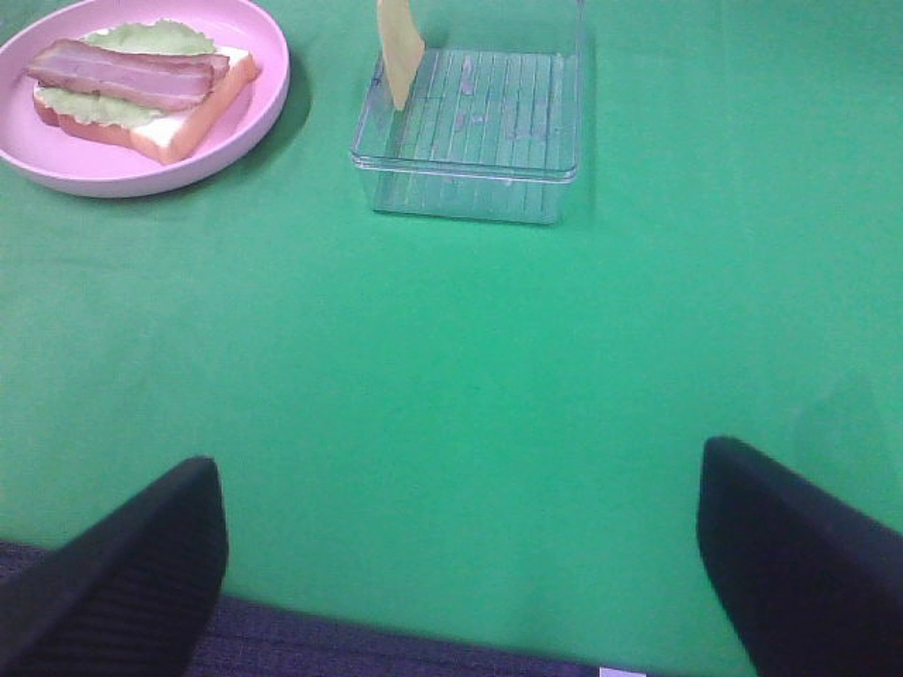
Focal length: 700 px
> Turned upside down by a half turn, would the image show the bacon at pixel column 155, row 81 in its right half?
yes
> Swinging the camera right or left would put the bacon closer to the centre of view. Which is it?
left
